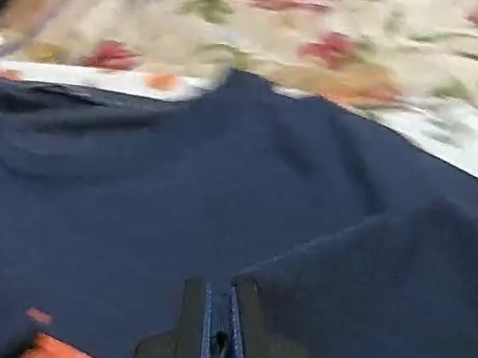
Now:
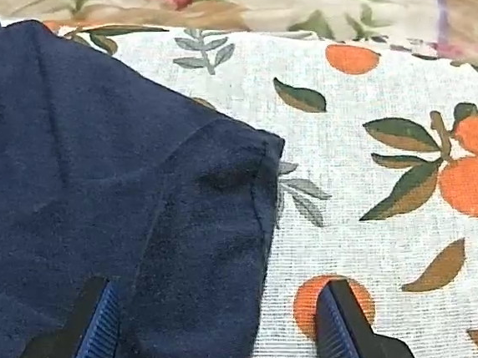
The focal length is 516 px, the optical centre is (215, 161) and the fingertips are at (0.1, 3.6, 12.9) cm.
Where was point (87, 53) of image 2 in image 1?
[374, 128]
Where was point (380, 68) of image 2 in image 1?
out of view
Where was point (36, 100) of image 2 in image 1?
[342, 161]
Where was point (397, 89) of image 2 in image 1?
out of view
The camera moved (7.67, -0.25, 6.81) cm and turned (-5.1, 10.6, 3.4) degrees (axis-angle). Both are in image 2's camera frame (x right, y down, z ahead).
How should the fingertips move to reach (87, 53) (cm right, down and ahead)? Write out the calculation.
Match in image 1: (374, 128)
Lens distortion: small
Corrected for the turn = (374, 128) rotated by (5.1, -10.6, -3.4) degrees = (272, 77)
Shift in x = 272 - 87 = 185 px
Pixels from centre = 272 - 215 = 57 px
Depth = (focal length * move right - pixels from centre * move ahead) / shift = (516 * 7.67 - 57 * 6.81) / 185 = (3957.72 - 388.17) / 185 = 3569.55 / 185 = 19.3 cm
Right of the camera: about -5.0 cm
Down from the camera: about -4.2 cm
Offset = (right, down, depth) - fingertips = (-5.0, -4.2, 19.3) - (0.1, 3.6, 12.9) = (-5.1, -7.8, 6.4) cm
Between the fingers? no
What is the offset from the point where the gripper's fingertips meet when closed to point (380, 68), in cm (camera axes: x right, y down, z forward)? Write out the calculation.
Match in image 1: out of view, so can't triangulate
Depth by eye: about 18.9 cm
Right of the camera: about 6.3 cm
Down from the camera: about -3.6 cm
Offset = (right, down, depth) - fingertips = (6.3, -3.6, 18.9) - (0.1, 3.6, 12.9) = (6.2, -7.2, 6.0) cm
Between the fingers? no
